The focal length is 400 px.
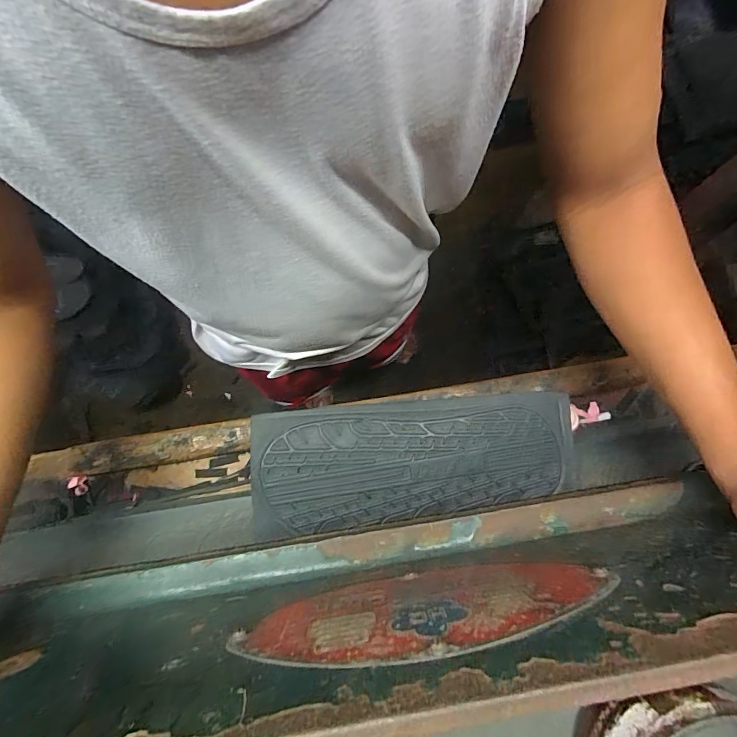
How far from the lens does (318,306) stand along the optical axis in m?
0.356

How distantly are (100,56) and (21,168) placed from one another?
0.082 metres

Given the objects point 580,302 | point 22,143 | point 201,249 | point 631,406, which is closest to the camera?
point 22,143

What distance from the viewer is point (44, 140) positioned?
18.3cm

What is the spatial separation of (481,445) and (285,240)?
0.921ft

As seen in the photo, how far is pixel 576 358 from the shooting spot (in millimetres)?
1368

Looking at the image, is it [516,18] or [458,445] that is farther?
[458,445]

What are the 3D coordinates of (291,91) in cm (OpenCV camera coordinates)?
(-3.6, -13.1, 19.1)

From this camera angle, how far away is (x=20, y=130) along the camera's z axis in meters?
0.180

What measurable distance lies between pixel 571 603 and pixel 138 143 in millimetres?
325

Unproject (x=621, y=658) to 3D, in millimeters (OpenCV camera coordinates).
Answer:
(106, 122, 170)

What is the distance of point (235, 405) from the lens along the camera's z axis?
55.51 inches

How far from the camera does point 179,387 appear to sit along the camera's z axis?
1406 mm

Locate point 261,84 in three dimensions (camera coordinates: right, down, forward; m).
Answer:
(-0.049, -0.130, 0.186)

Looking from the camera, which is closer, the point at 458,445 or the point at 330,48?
the point at 330,48

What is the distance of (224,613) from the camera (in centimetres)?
29.8

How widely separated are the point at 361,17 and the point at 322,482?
0.364 meters

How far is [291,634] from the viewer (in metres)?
0.242

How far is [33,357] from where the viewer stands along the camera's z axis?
360mm

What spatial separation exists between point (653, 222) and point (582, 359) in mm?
1140

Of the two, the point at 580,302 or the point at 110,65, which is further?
the point at 580,302

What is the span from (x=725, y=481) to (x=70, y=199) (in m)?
0.465

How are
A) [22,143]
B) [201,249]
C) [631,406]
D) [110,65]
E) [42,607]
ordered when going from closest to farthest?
[110,65], [22,143], [201,249], [42,607], [631,406]
